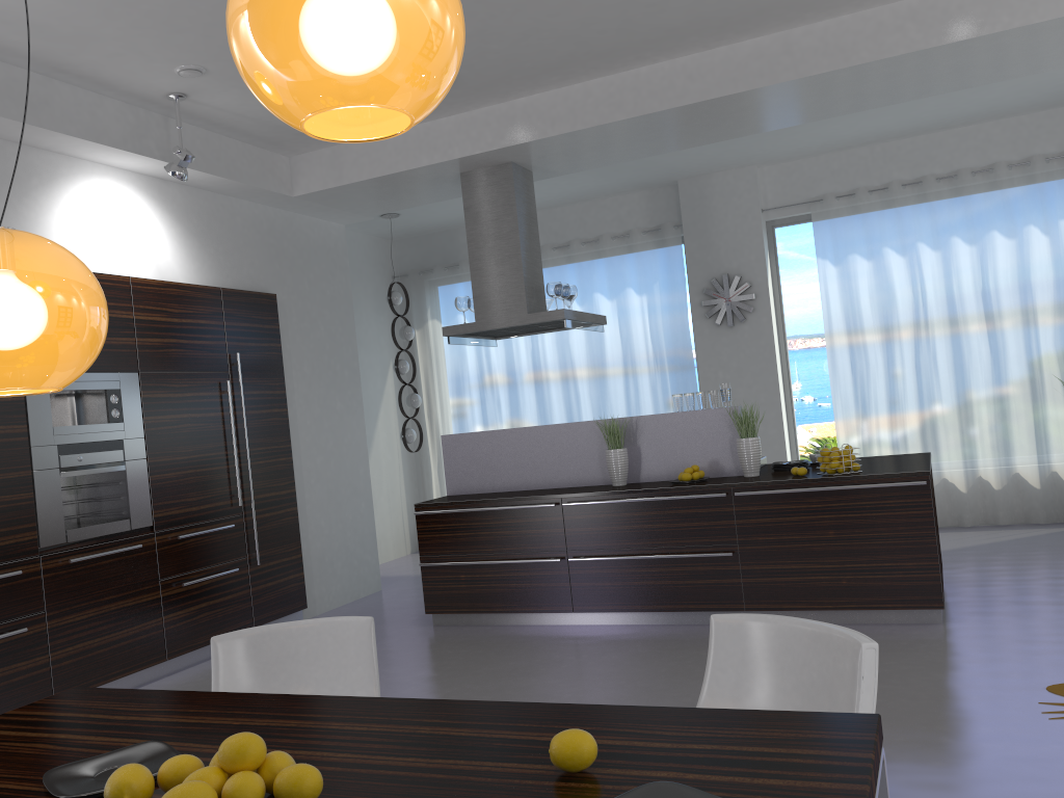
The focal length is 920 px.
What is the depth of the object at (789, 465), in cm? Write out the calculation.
Edges: (772, 467), (811, 463)
True size ≈ 25.7 cm
Size in the image = √((811 − 772)² + (467 − 463)²) = 39 px
Depth = focal length × true size ÷ size in the image = 920 × 25.7 ÷ 39 = 606.3 cm
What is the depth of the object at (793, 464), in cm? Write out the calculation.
Edges: (772, 466), (811, 463)
True size ≈ 25.9 cm
Size in the image = √((811 − 772)² + (466 − 463)²) = 39 px
Depth = focal length × true size ÷ size in the image = 920 × 25.9 ÷ 39 = 611.0 cm
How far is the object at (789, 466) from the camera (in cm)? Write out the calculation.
Edges: (772, 467), (809, 465)
True size ≈ 24.4 cm
Size in the image = √((809 − 772)² + (467 − 465)²) = 37 px
Depth = focal length × true size ÷ size in the image = 920 × 24.4 ÷ 37 = 606.7 cm
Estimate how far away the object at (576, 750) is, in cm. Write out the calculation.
Edges: (549, 749), (597, 749)
True size ≈ 8.2 cm
Size in the image = 597 − 549 = 48 px
Depth = focal length × true size ÷ size in the image = 920 × 8.2 ÷ 48 = 157.2 cm
